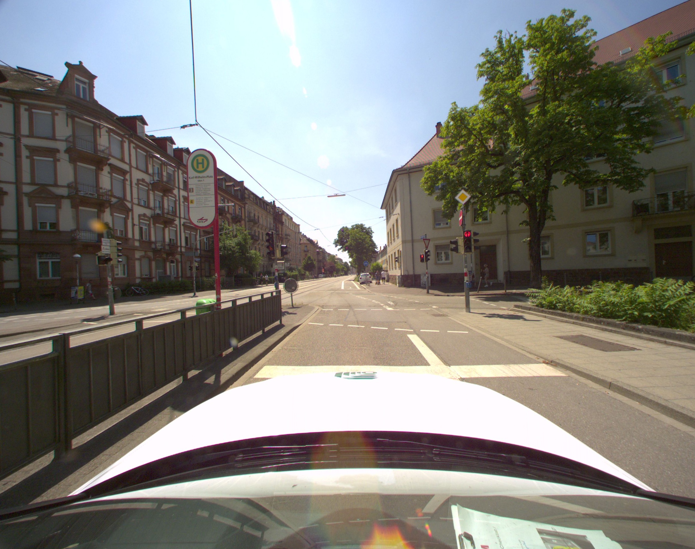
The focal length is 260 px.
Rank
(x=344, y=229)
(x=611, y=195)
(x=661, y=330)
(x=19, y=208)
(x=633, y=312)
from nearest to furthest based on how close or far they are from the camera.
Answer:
1. (x=661, y=330)
2. (x=633, y=312)
3. (x=611, y=195)
4. (x=19, y=208)
5. (x=344, y=229)

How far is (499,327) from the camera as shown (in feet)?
22.8

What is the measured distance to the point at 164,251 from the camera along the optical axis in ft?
92.9

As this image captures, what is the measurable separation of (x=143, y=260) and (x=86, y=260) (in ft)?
17.8

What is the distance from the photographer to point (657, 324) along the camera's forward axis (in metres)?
5.30

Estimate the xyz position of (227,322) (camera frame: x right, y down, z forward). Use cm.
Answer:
(-224, 88, 466)

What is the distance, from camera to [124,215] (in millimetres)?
24567

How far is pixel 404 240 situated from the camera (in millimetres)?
23209

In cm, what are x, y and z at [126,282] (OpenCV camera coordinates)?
(-2135, 84, 2457)

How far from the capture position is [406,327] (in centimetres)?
743

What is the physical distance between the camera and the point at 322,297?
16821 mm

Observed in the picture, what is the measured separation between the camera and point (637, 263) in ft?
51.5

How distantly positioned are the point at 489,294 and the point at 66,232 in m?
31.8

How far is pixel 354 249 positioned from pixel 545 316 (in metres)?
46.0

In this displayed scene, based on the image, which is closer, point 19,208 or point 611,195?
point 611,195

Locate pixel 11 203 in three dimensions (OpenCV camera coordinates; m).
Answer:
(-25.66, -5.14, 19.59)

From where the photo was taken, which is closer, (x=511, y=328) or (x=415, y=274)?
(x=511, y=328)

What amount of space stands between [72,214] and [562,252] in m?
37.3

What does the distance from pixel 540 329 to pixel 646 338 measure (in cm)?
175

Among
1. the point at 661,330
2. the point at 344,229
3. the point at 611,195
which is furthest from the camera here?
the point at 344,229

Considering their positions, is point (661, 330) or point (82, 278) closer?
point (661, 330)

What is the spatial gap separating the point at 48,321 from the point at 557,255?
27850mm

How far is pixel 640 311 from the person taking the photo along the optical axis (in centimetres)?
555
